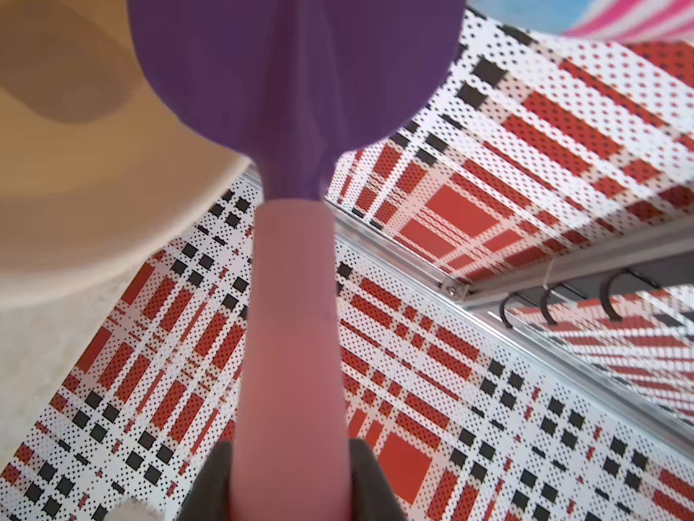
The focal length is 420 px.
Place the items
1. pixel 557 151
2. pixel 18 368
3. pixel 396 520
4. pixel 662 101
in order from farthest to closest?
1. pixel 18 368
2. pixel 557 151
3. pixel 662 101
4. pixel 396 520

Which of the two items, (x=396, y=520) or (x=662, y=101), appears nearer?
(x=396, y=520)

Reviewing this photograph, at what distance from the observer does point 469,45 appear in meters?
0.31

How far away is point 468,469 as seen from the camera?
0.68m

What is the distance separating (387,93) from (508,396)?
0.71 meters

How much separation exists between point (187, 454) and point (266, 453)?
63.8 centimetres

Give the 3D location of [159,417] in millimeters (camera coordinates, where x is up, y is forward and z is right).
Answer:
(-225, 625, -289)

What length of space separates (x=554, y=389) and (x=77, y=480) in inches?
29.11

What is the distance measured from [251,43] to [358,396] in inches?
25.18

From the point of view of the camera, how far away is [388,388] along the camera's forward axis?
687 millimetres

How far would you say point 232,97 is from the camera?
0.285 ft

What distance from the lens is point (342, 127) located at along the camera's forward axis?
0.09 meters

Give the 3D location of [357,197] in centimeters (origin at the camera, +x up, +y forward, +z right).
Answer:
(9.0, 63.3, 1.3)

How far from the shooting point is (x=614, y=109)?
11.62 inches

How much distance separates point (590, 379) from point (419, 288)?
0.923 feet

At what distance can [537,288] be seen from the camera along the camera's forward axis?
1.565 feet

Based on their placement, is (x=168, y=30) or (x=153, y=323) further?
(x=153, y=323)

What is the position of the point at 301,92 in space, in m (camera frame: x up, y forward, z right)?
(0.033, 0.084, -0.010)

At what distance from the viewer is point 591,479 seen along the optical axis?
712 mm

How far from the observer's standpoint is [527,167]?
0.39m

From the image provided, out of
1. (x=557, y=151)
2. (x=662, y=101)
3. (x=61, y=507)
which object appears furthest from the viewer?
(x=61, y=507)

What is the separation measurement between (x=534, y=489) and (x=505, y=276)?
33.2 cm
